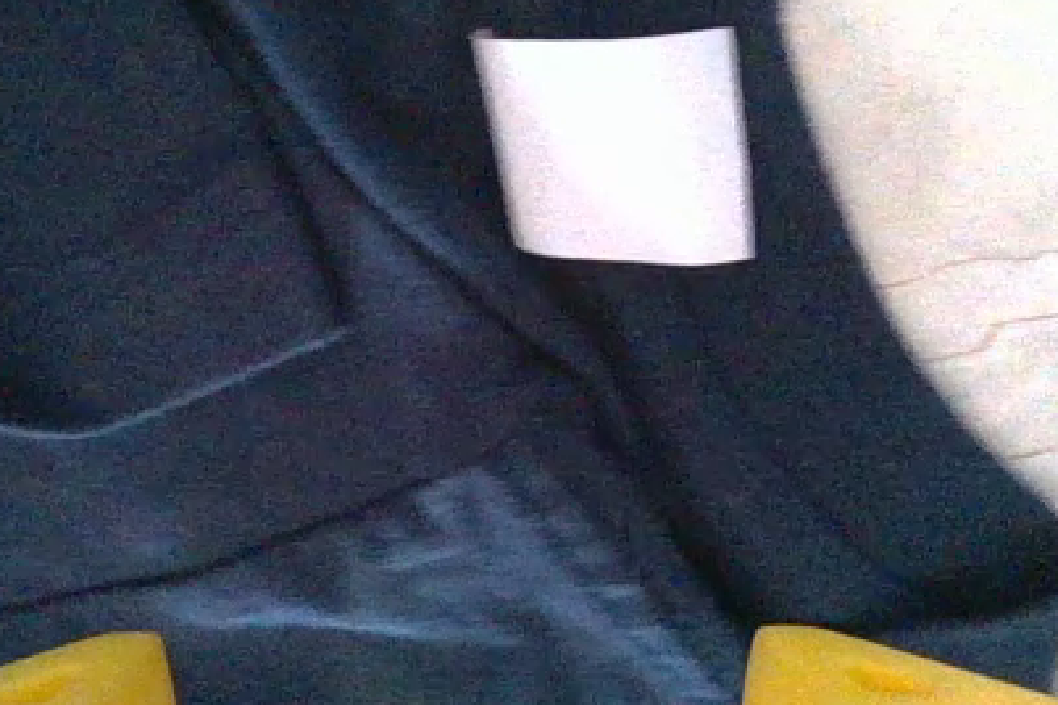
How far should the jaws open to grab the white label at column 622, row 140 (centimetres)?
2.8 centimetres or so.
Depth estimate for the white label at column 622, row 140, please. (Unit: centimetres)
About 11.4 centimetres.
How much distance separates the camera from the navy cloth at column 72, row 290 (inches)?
It's about 5.5 inches away.
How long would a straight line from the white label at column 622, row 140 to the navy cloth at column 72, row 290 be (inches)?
I get 3.0 inches.
